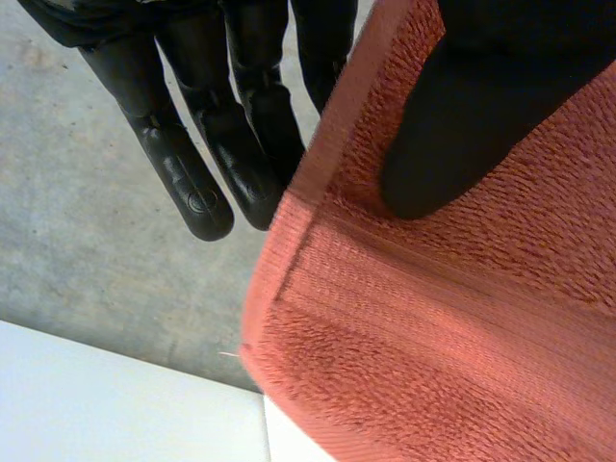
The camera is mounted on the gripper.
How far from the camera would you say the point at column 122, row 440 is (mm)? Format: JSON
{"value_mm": 362}
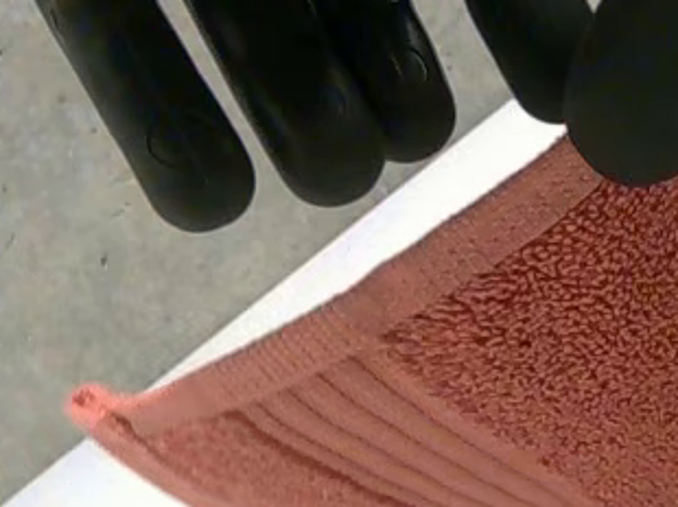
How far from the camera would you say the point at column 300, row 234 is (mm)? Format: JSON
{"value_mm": 711}
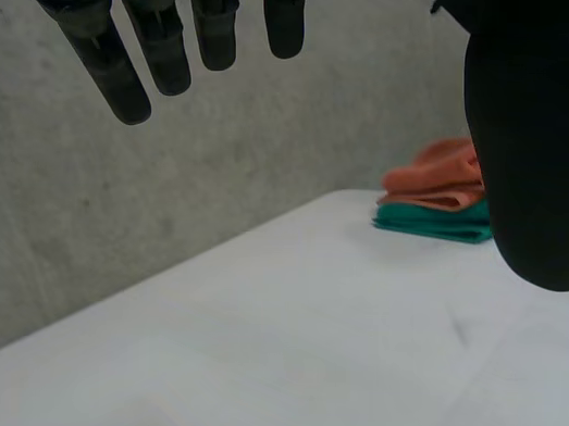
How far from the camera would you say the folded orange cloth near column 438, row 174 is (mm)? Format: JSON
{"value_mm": 617}
